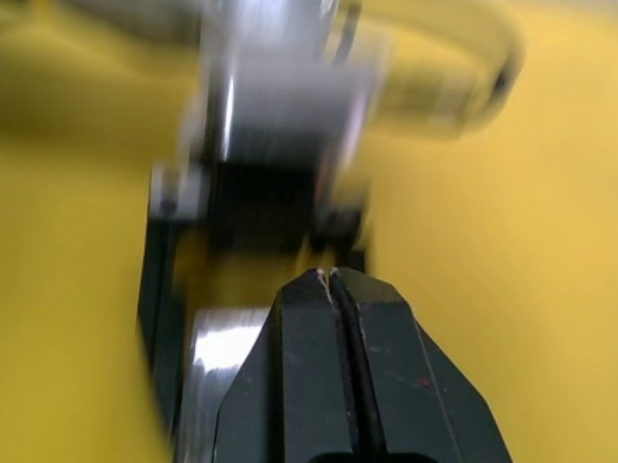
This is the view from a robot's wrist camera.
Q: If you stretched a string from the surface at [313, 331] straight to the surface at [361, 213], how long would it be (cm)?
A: About 14.0 centimeters.
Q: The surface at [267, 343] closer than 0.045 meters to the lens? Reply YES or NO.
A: NO.
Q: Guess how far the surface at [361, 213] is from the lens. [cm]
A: About 20.8 centimeters.
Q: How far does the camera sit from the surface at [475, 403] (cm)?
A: About 6.7 centimeters.
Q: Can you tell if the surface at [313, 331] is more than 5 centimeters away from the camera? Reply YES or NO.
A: YES.
